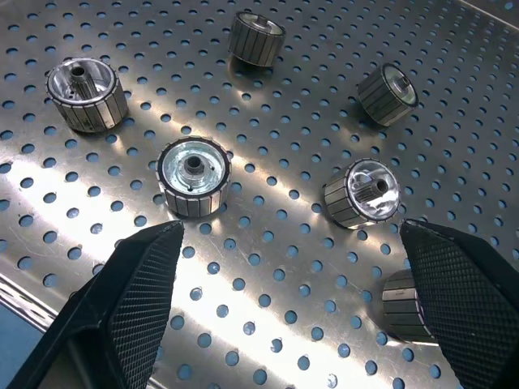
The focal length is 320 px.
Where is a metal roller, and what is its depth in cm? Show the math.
Pixel: (83, 87)
Edges: (67, 60), (110, 127)
Apparent size = √((110 - 67)² + (127 - 60)²) = 80 px
Physical size ≈ 4.4 cm
Depth = focal length · physical size / apparent size = 320 · 4.4 / 80 = 17.6 cm
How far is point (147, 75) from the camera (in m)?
0.222
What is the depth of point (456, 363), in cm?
7.4
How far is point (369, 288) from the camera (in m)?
0.189
